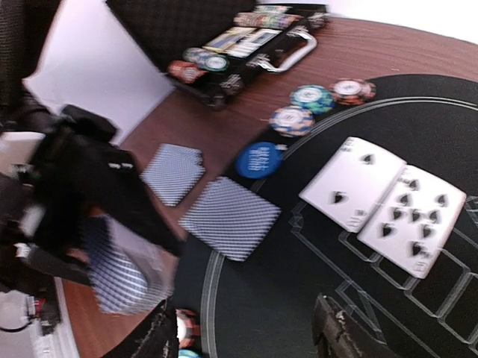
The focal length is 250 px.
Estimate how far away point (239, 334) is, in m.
0.184
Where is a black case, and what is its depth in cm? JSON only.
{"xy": [165, 27], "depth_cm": 45.3}
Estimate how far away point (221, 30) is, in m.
0.502
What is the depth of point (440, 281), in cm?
13.8
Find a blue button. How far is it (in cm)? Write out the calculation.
Position in the image: (261, 159)
Edge pixels: (244, 176), (275, 145)
Size in the image = sqrt((275 - 244)^2 + (176 - 145)^2) = 44 px
Physical size ≈ 4.8 cm
Depth = focal length * physical size / size in the image = 250 * 4.8 / 44 = 27.3 cm
